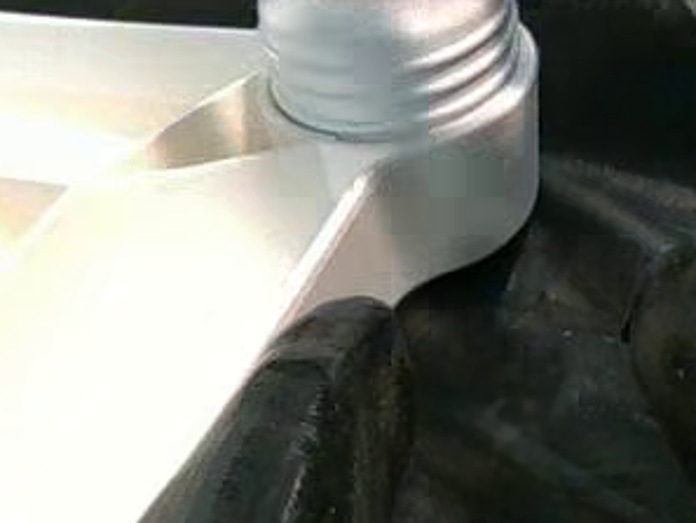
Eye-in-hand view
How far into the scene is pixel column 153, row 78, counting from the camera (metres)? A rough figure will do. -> 0.22
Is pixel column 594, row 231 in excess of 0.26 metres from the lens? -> no
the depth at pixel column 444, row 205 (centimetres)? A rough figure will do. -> 19
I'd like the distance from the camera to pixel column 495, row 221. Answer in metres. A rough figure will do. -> 0.20
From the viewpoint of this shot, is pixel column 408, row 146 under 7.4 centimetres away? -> no
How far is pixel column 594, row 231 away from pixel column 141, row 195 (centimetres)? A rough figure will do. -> 10
